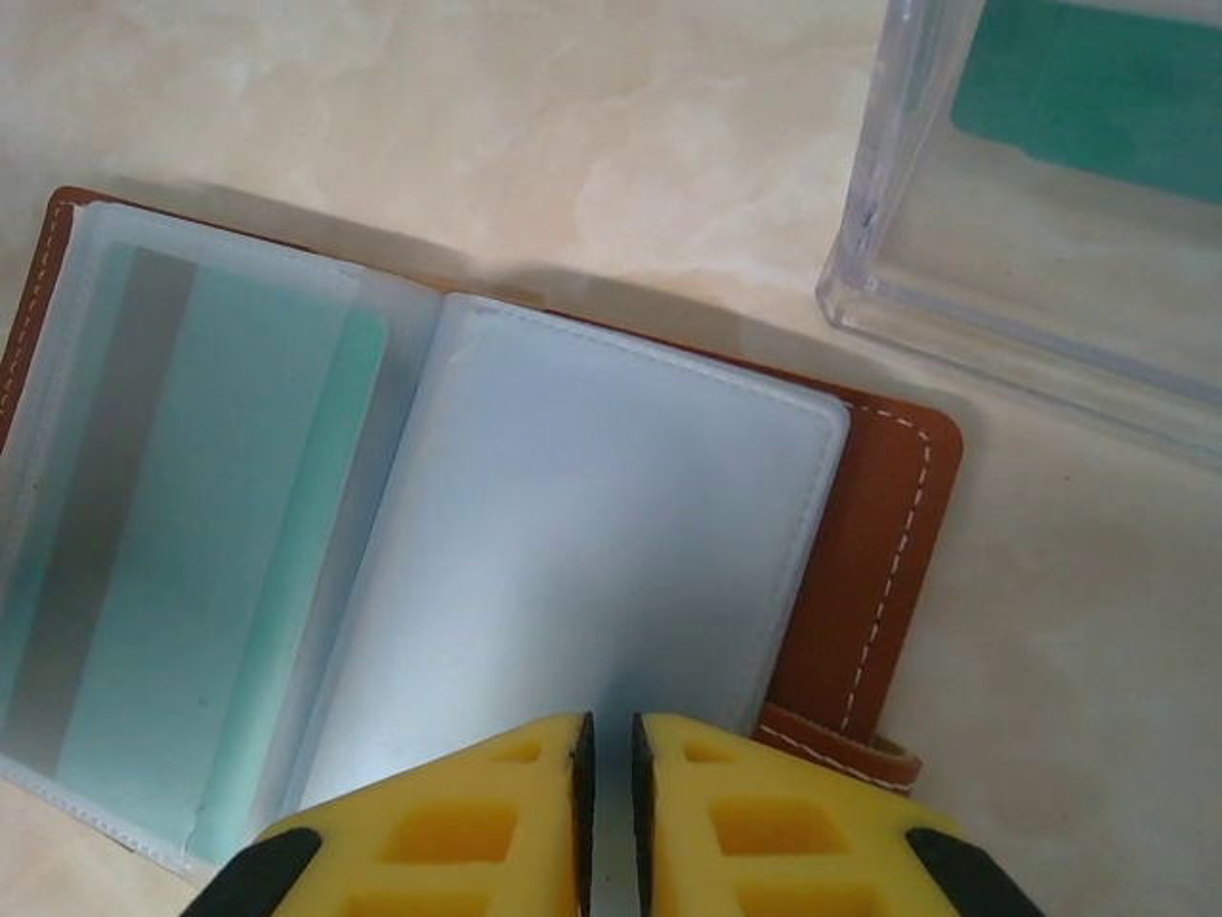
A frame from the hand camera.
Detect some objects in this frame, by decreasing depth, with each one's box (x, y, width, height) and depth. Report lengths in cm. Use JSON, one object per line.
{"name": "clear plastic box", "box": [0, 197, 850, 682], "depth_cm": 10.9}
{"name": "clear plastic box", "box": [817, 0, 405, 460], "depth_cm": 9.4}
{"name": "brown leather card holder", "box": [0, 187, 962, 606], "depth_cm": 9.2}

